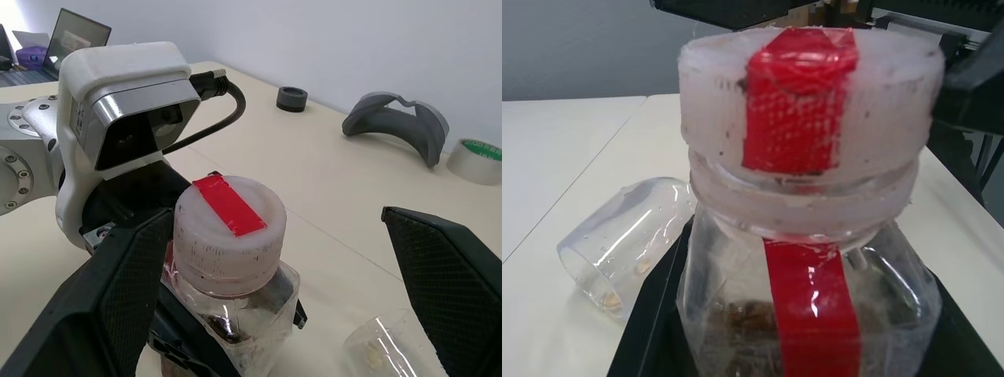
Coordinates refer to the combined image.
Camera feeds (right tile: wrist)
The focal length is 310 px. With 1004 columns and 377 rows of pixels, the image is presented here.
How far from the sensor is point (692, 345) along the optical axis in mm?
61

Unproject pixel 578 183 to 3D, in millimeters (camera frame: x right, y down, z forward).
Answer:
(-194, -9, 344)

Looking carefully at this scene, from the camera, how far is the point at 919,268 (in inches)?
2.67

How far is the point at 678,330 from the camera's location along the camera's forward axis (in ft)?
0.20

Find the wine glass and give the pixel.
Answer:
(628,244)

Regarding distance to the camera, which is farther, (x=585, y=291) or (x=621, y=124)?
(x=621, y=124)

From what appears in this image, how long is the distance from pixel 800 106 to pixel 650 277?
0.05m

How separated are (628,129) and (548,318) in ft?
1.00

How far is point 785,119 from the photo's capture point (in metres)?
0.06

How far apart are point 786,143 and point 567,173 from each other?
375 millimetres

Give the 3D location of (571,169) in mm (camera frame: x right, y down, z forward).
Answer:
(-217, -27, 369)

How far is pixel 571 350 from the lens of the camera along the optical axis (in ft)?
0.61

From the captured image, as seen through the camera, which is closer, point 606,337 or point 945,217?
point 606,337

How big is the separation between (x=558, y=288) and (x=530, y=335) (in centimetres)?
3.5

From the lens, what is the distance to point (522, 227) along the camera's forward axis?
0.934 feet

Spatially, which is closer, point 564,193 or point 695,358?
point 695,358

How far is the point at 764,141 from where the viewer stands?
61 millimetres

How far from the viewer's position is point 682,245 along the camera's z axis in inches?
2.89
